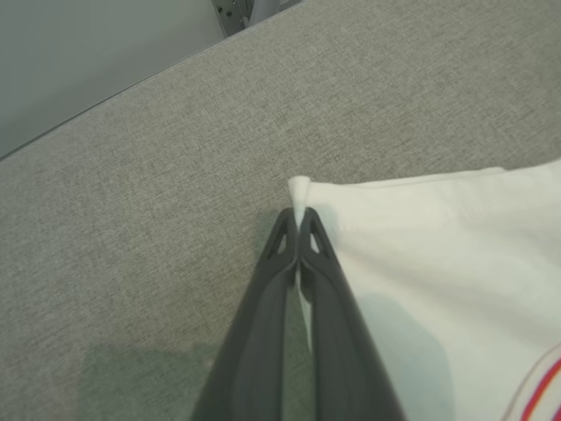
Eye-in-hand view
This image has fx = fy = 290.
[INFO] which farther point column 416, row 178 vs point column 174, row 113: Point column 174, row 113
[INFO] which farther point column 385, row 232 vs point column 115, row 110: Point column 115, row 110
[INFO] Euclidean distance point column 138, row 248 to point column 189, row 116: 7.3 centimeters
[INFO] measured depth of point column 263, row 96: 15.0 centimeters
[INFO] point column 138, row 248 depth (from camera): 13.2 centimeters
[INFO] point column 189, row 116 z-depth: 15.2 centimeters
